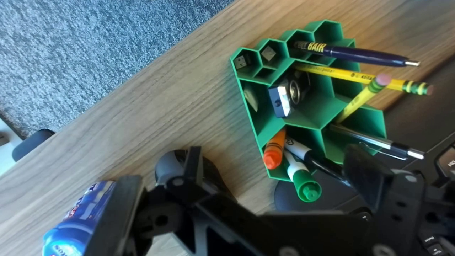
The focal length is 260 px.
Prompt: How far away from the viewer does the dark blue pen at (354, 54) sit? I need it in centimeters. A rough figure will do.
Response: 19 centimeters or so.

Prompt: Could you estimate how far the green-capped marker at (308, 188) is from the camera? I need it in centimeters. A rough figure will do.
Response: 19 centimeters.

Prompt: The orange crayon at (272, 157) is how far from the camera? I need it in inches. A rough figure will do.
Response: The camera is 8 inches from the orange crayon at (272, 157).

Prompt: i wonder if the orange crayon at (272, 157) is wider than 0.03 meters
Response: No

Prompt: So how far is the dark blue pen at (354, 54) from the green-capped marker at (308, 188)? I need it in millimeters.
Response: About 105 millimeters.

